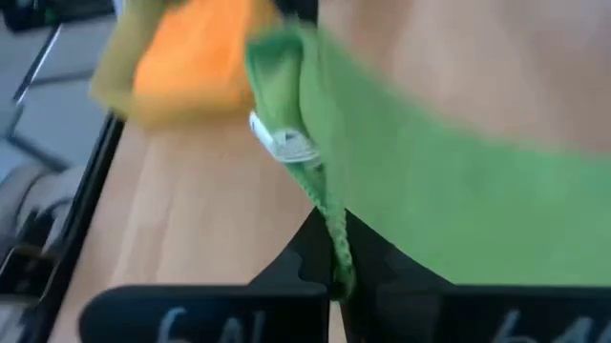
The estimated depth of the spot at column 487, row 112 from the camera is 0.303 meters.
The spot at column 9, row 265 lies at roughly 0.259 meters from the camera.
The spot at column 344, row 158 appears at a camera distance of 0.307 meters.
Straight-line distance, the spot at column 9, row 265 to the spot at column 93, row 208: 0.094 meters.
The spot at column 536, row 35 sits 0.333 meters from the camera.
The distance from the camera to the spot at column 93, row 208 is 0.344 meters.
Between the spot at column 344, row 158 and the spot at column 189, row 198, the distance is 0.166 meters.
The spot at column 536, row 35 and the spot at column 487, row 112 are 0.119 meters apart.
